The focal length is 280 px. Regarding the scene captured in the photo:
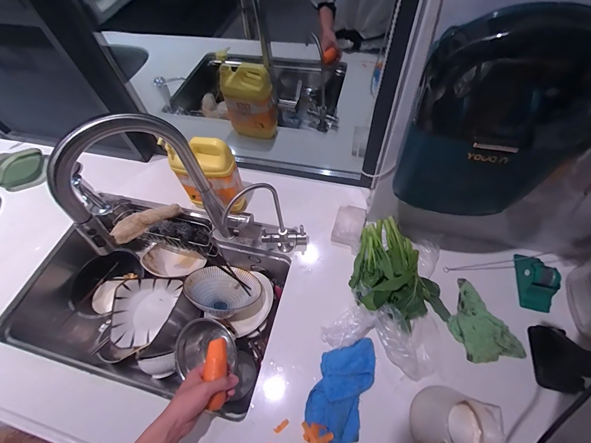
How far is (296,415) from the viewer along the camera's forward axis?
1.718ft

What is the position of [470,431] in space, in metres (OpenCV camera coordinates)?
(0.308, 0.370, 0.496)

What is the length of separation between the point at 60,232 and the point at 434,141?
1.000 metres

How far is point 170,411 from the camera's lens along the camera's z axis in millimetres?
443

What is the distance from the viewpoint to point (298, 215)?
752 millimetres

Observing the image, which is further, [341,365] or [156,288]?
[156,288]

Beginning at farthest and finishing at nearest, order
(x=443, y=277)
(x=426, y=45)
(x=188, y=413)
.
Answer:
1. (x=443, y=277)
2. (x=188, y=413)
3. (x=426, y=45)

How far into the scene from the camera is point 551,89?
0.344 m

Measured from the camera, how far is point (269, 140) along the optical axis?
0.923m

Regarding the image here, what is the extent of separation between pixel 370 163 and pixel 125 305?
737 mm

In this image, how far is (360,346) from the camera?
1.860ft

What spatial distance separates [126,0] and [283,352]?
2.236 meters

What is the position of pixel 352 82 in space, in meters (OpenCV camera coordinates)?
(0.205, -0.499, 1.008)

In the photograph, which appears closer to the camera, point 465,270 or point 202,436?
point 202,436

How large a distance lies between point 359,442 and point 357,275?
299mm

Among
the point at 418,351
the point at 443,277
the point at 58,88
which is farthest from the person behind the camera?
the point at 58,88

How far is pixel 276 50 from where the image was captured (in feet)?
3.403

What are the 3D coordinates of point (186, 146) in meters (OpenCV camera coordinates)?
(-0.196, -0.135, 0.509)

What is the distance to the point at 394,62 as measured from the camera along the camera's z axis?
1.633 ft

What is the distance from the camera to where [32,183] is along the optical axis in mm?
836

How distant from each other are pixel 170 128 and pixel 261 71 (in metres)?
0.388

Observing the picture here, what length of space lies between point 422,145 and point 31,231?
3.343ft

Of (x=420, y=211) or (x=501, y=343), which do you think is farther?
(x=420, y=211)
